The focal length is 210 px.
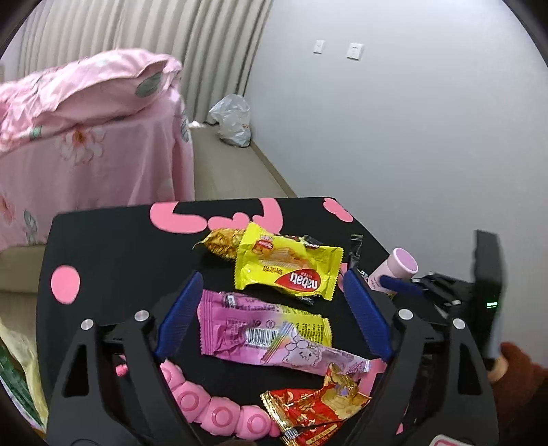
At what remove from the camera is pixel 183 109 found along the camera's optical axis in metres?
0.426

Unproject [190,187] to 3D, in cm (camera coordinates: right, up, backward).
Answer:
(-20.5, 8.1, -49.8)

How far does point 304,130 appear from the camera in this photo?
114.3 centimetres

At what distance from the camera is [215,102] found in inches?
72.92

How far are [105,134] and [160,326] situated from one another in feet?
1.189

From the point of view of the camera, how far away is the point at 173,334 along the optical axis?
69 millimetres

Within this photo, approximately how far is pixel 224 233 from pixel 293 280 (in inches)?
3.53

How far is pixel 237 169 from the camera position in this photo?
1.424m

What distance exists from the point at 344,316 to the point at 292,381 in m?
0.107

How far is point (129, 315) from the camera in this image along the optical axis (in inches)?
5.54

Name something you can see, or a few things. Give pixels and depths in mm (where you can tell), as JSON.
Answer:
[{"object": "table", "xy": [109, 247], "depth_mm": 182}, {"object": "pink wrapper", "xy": [270, 337]}]

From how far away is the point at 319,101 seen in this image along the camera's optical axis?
99.8 centimetres

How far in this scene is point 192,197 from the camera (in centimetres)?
51.6

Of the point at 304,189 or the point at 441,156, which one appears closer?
the point at 441,156

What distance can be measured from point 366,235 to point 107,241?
43.3 centimetres

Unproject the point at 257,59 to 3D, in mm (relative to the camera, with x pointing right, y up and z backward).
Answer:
(-133, 1518, -1581)

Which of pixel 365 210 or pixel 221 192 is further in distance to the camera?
pixel 221 192

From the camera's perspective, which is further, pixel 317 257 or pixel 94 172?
pixel 94 172
